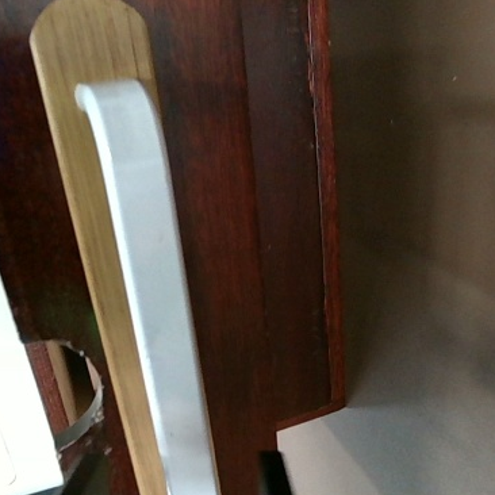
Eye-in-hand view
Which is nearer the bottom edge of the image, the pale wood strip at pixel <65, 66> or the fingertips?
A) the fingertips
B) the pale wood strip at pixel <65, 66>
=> A)
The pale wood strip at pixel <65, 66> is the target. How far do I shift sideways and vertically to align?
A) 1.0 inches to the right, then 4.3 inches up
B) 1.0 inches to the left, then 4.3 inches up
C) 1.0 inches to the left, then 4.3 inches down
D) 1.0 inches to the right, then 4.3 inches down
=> B)
